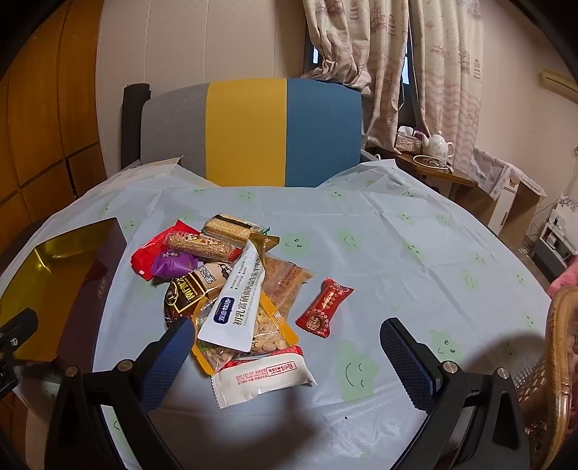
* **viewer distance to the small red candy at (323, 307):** 23.6 centimetres.
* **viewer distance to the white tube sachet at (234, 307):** 19.2 centimetres.
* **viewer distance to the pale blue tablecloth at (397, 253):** 34.6 centimetres.
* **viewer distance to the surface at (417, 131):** 98.8 centimetres.
